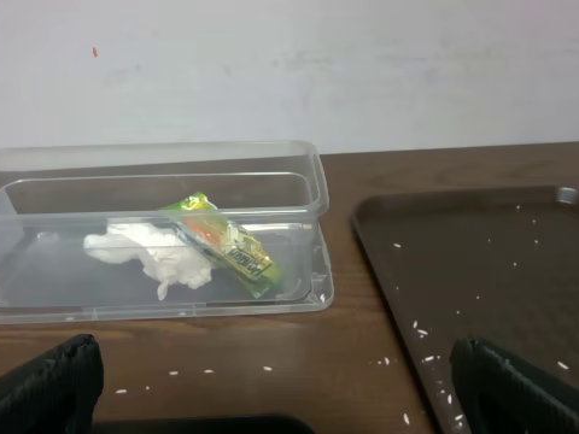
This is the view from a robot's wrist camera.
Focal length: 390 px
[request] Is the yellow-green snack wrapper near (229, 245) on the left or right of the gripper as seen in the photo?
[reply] Left.
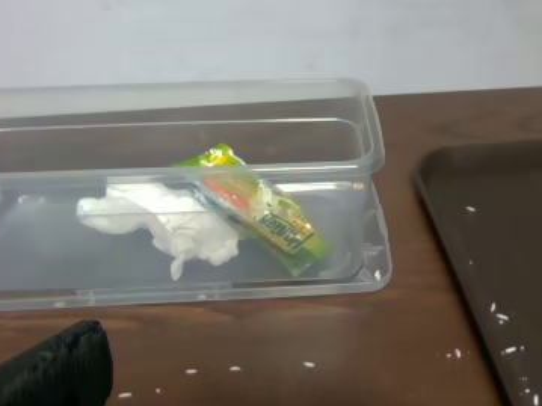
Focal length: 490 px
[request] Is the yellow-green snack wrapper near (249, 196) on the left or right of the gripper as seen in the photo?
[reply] Left.
